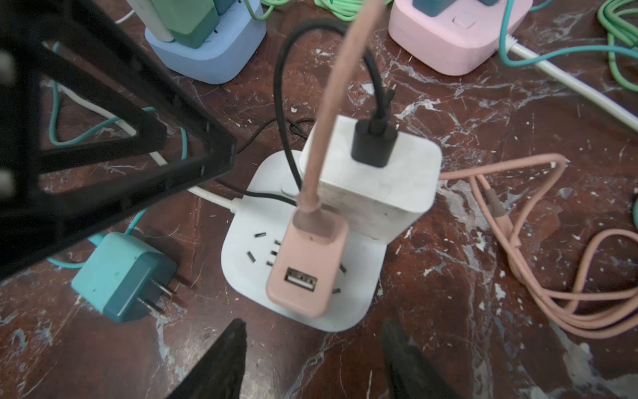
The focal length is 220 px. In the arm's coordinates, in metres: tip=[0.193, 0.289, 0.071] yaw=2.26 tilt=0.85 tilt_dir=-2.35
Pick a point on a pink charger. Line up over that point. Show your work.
Pink charger: at (453, 40)
Where the gripper would land: (315, 320)
Gap right in the image ≈ 0.117 m
Gap up in the image ≈ 0.194 m
Image right, in the arm's axes = (cos(yaw), sin(yaw)) = (cos(2.26), sin(2.26)) = (-0.636, 0.772)
Image up, in the arm's axes = (-sin(yaw), cos(yaw)) = (-0.772, -0.636)
Move = gap right · image right + gap up · image up = 0.117 · (-0.636, 0.772) + 0.194 · (-0.772, -0.636) = (-0.224, -0.033) m
Goal = tip + move = (0.193, 0.289) + (-0.224, -0.033) = (-0.031, 0.256) m
Length of the move = √((-0.224)² + (-0.033)²) = 0.226 m
Lined up before moving (within 0.02 m)? 0.226 ≥ 0.02, so no
